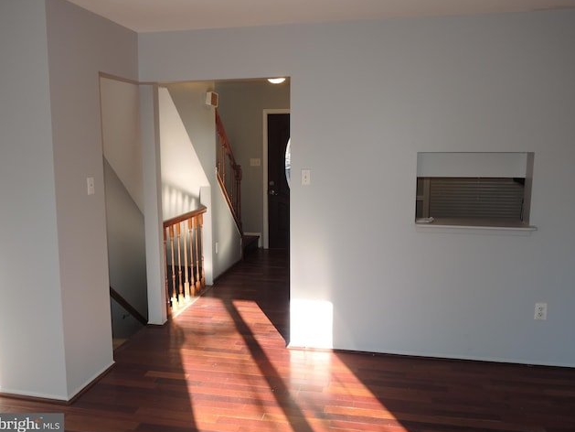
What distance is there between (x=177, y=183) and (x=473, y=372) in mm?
3218

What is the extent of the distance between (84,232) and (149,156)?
110cm

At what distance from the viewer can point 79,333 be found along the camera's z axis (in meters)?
2.98

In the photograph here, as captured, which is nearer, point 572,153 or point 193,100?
point 572,153

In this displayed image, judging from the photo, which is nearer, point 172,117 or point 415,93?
point 415,93

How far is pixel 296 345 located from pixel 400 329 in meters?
0.78

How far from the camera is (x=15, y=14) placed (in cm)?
260

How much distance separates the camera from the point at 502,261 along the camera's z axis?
131 inches

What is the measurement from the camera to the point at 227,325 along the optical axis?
13.5 feet

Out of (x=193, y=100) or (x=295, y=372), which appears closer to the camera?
(x=295, y=372)

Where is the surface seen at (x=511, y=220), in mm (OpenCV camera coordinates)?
(1646, 30, 3574)

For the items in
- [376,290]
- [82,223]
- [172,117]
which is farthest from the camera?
[172,117]

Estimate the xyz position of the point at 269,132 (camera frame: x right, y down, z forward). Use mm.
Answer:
(-270, -1233, 7153)

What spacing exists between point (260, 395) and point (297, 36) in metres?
2.38

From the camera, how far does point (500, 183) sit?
3658 mm

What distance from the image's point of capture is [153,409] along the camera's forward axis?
2803 millimetres

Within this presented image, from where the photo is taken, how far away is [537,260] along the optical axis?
328 centimetres

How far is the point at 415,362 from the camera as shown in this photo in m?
3.40

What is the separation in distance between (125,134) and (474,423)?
3312mm

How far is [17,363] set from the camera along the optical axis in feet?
9.57

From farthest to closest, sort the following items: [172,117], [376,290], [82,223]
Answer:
[172,117], [376,290], [82,223]

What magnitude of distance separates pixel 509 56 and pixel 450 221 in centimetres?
116

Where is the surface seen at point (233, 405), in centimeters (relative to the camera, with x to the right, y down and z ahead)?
(-32, 111, 283)
